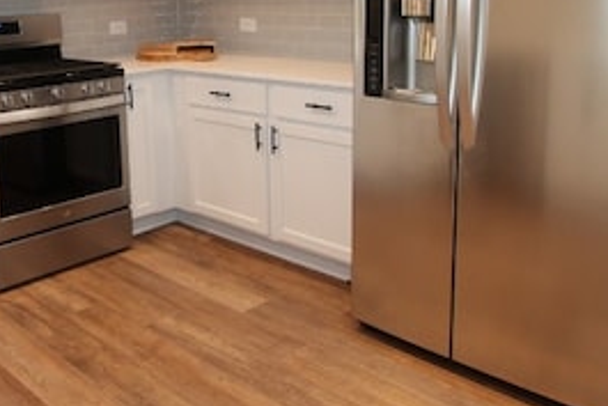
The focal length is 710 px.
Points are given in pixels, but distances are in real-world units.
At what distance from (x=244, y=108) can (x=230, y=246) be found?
2.45 ft

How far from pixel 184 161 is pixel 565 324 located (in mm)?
1994

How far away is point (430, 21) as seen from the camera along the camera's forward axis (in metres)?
2.39

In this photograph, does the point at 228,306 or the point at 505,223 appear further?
the point at 228,306

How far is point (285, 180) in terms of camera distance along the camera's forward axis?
10.8ft

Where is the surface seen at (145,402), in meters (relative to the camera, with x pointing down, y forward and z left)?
(0.64, 2.35, 0.52)

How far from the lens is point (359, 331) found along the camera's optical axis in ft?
9.49

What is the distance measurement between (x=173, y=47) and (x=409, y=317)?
6.57ft

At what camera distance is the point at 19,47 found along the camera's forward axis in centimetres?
340

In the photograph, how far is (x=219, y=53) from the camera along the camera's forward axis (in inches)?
165

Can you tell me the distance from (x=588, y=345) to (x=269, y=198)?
1466mm

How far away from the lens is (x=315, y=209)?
3222mm

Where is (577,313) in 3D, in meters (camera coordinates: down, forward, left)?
(0.30, 2.35, -0.76)

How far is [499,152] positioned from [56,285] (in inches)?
76.3

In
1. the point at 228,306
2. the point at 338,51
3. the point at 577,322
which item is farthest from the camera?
the point at 338,51

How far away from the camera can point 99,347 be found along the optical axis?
104 inches

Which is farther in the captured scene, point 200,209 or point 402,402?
point 200,209

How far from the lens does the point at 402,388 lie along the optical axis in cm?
255

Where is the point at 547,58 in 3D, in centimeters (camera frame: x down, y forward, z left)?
(-42, 218, -67)

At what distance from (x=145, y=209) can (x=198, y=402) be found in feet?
4.88

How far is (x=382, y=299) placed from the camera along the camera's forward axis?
2762 millimetres

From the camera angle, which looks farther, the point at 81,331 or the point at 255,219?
the point at 255,219

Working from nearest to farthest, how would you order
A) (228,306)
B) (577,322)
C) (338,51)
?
(577,322) → (228,306) → (338,51)
